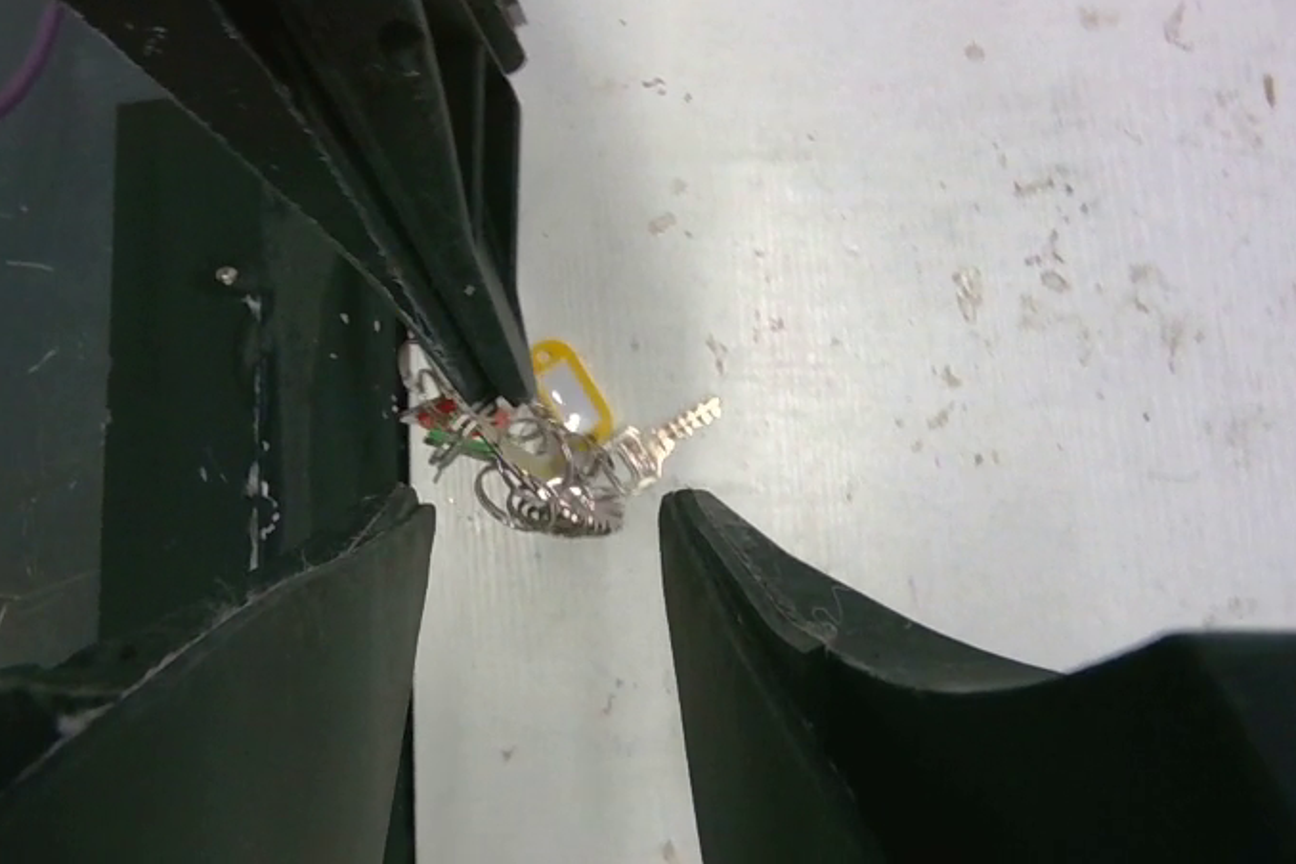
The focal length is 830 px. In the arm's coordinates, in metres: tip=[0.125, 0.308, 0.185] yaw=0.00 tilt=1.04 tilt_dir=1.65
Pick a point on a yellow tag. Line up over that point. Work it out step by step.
Yellow tag: at (555, 352)
Going straight down, the gripper lands at: (613, 524)
Offset right in the image ≈ -0.024 m
Offset up in the image ≈ 0.070 m
Image right, in the arm's axes = (cos(yaw), sin(yaw)) = (cos(0.00), sin(0.00)) = (1.000, 0.000)
Image up, in the arm's axes = (-sin(yaw), cos(yaw)) = (0.000, 1.000)
Move = offset right × image right + offset up × image up = -0.024 × (1.000, 0.000) + 0.070 × (0.000, 1.000) = (-0.024, 0.070) m
Goal = tip + move = (0.125, 0.308) + (-0.024, 0.070) = (0.101, 0.378) m
Length of the move = √((-0.024)² + 0.070²) = 0.074 m
Lined up to begin with (within 0.02 m)? 0.074 ≥ 0.02, so no
